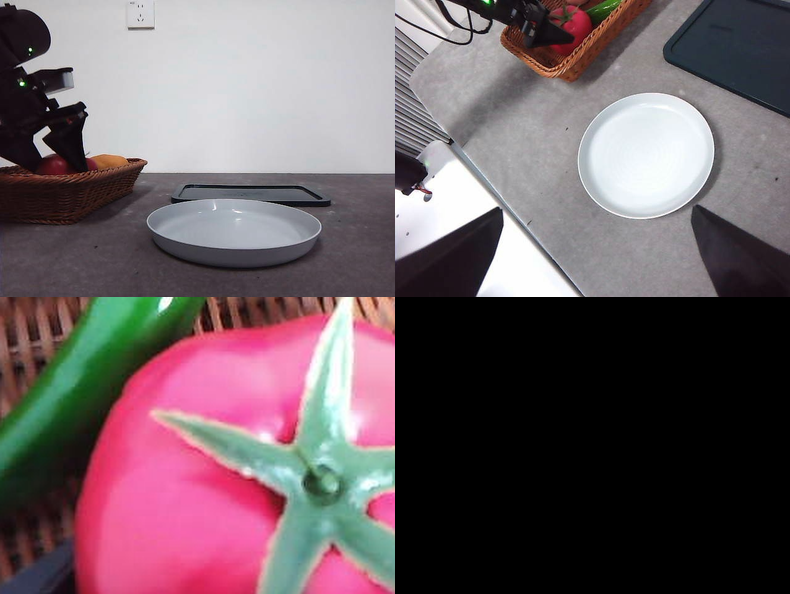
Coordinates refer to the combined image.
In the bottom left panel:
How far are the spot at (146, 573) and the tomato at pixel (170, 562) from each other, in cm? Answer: Looks like 0.5 cm.
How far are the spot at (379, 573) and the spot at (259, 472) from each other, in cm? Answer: Looks like 2.4 cm.
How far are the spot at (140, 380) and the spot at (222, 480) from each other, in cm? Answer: Looks like 2.7 cm.
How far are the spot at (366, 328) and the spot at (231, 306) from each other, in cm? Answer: Looks like 6.8 cm.
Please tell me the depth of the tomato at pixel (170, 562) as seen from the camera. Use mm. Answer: Its depth is about 105 mm.
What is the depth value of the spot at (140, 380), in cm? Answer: The spot at (140, 380) sits about 12.2 cm away.
